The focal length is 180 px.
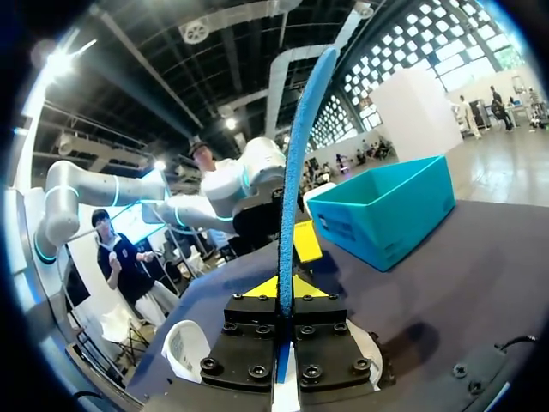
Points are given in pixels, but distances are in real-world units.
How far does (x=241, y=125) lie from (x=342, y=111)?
424.2 centimetres

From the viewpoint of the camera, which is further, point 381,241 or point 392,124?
point 392,124

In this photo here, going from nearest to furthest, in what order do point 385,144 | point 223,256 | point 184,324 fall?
point 184,324 → point 223,256 → point 385,144

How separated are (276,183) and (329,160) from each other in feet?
23.58

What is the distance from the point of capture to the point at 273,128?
7273 mm

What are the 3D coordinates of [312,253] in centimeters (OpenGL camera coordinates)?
(2.6, -4.3, -17.6)

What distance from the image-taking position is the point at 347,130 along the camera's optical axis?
21.875 feet

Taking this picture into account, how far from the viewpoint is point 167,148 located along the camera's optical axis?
18.388ft

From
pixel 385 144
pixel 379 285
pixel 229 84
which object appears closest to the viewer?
pixel 379 285

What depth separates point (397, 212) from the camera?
0.923 ft

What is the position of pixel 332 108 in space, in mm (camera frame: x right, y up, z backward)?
(1996, 4476, -6817)

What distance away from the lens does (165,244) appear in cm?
334.5

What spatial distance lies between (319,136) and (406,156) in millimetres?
3939

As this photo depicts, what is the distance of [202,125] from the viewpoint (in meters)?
5.75

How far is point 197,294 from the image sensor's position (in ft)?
1.96

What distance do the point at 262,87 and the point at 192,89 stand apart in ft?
8.19

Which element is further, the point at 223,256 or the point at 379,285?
the point at 223,256

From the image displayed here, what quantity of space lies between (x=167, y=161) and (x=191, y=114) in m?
2.18

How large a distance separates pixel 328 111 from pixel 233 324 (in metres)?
8.49

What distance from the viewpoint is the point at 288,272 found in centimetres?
8.7

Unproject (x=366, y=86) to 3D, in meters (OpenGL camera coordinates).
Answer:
(2.947, 4.597, -5.010)

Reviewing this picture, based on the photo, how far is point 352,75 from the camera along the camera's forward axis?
17.177 feet

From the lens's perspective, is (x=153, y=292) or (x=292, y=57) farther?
(x=292, y=57)
